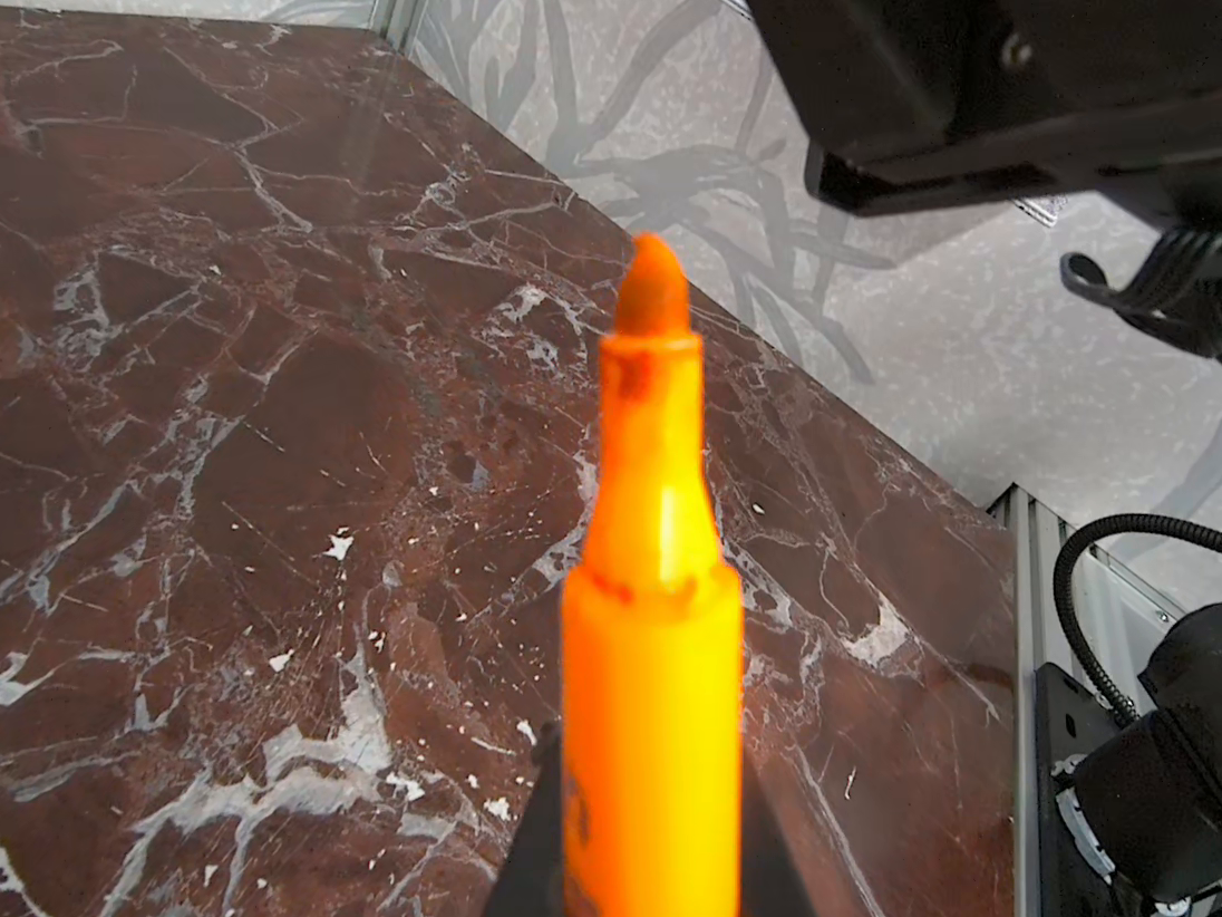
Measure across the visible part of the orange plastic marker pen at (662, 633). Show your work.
True size ≈ 1.4 cm
Endpoints: (562, 633), (743, 633)
Size in pixels = 743 - 562 = 181 px
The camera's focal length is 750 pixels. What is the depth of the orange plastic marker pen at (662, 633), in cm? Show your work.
Distance = focal length × true size / size in pixels = 750 × 1.4 / 181 = 5.8 cm
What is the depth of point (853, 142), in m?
0.103
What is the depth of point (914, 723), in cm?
38.3
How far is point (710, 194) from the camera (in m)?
0.698
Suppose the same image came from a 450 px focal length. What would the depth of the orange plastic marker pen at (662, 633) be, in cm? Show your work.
Distance = focal length × true size / size in pixels = 450 × 1.4 / 181 = 3.5 cm
